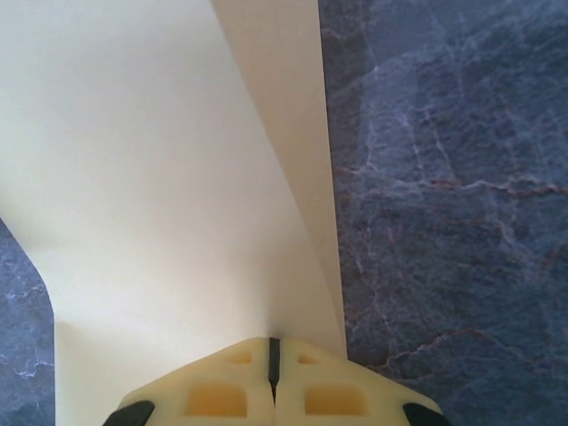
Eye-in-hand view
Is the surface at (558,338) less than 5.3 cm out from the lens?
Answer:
nope
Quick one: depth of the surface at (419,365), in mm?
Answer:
80 mm
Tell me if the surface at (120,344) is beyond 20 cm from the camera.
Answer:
nope
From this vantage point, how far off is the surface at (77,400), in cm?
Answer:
13.6 cm
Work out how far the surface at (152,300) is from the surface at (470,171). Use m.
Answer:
0.082 m
